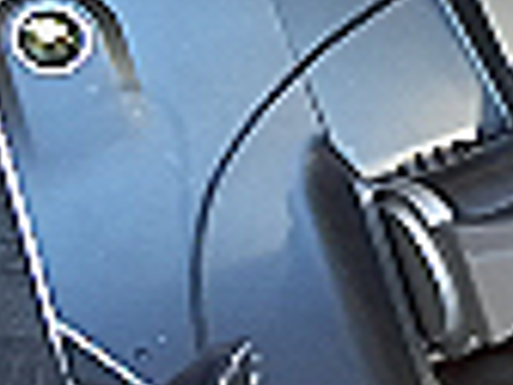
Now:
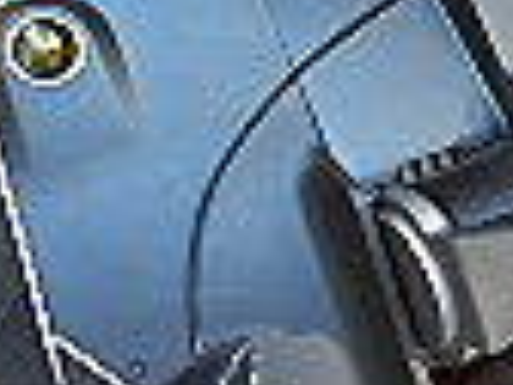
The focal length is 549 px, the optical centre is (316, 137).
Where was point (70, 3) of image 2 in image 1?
moved
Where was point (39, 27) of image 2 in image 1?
moved
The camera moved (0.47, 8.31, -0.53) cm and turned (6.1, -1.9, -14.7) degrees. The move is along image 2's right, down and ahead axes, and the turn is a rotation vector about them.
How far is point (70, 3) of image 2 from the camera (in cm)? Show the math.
Match in image 1: it moved, so can't triangulate
Depth ≈ 41.1 cm
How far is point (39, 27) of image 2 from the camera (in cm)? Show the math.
Match in image 1: it moved, so can't triangulate
Depth ≈ 40.2 cm
